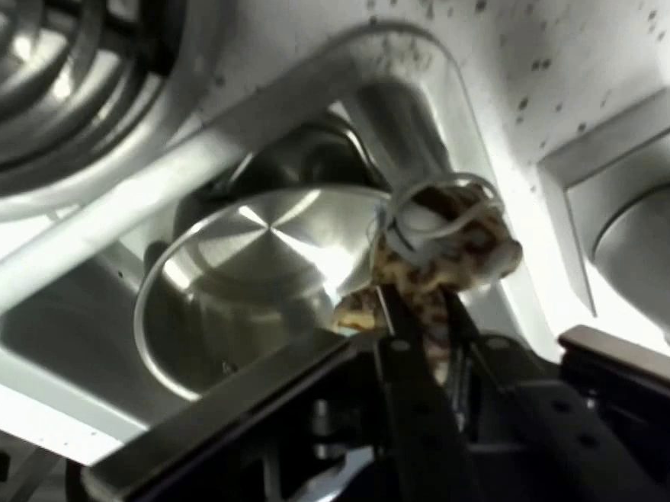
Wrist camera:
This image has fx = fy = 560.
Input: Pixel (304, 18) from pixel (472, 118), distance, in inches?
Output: 2.7 inches.
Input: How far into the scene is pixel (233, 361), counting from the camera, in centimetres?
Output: 24.7 centimetres.
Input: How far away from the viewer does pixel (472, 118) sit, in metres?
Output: 0.192 metres.
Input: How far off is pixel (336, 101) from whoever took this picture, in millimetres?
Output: 172 millimetres.
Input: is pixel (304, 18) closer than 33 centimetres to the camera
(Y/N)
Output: Y.
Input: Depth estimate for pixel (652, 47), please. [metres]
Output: 0.211 metres.
